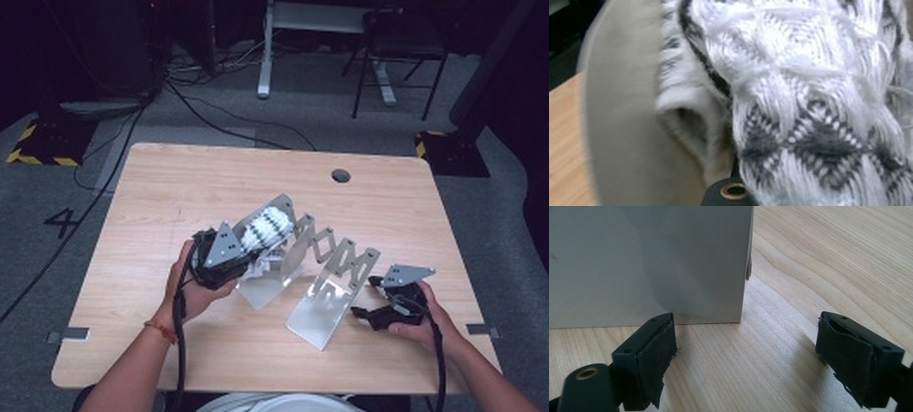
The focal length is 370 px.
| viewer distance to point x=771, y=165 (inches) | 2.8 |
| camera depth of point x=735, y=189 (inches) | 3.2 |
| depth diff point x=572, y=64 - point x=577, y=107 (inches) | 61.4 |
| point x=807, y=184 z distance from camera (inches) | 2.6 |
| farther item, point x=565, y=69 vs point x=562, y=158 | point x=565, y=69 |
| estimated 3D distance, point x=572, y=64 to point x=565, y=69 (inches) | 1.8 |
